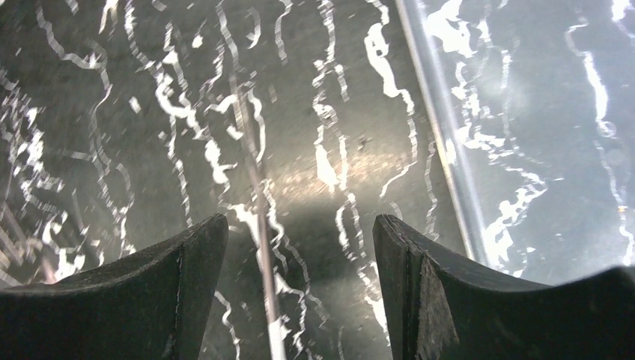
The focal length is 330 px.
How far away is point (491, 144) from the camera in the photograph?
0.220m

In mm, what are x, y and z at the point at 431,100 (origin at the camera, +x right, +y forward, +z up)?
(78, 221, 57)

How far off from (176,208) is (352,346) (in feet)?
0.474

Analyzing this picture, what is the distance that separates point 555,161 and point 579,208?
0.035 m

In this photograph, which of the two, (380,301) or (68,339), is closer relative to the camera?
(68,339)

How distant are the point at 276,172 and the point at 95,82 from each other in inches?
5.35

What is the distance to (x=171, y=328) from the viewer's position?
91 millimetres

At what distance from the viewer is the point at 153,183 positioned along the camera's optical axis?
21.1cm

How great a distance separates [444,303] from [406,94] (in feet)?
0.569

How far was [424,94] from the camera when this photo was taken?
0.725 ft

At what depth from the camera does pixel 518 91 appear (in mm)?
223

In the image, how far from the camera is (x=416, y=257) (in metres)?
0.094

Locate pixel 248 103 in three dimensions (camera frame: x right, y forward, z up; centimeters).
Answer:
(-4.7, 21.7, 5.4)

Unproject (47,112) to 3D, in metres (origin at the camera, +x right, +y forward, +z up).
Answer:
(-0.179, 0.213, 0.047)

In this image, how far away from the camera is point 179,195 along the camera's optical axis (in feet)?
0.693

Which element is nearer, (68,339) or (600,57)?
(68,339)

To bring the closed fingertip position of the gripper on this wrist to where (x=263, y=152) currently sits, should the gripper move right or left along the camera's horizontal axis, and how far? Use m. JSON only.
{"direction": "left", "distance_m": 0.027}

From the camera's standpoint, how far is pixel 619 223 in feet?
0.717

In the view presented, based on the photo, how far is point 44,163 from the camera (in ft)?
0.690

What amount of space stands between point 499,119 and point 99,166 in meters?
0.270

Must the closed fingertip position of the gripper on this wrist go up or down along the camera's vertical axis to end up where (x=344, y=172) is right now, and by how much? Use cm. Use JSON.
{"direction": "up", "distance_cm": 2.5}

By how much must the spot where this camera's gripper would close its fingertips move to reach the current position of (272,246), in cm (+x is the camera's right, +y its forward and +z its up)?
(-2.1, 6.2, -2.4)

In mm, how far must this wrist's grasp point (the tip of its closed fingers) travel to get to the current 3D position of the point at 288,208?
65

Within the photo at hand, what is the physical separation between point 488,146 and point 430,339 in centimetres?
17.4
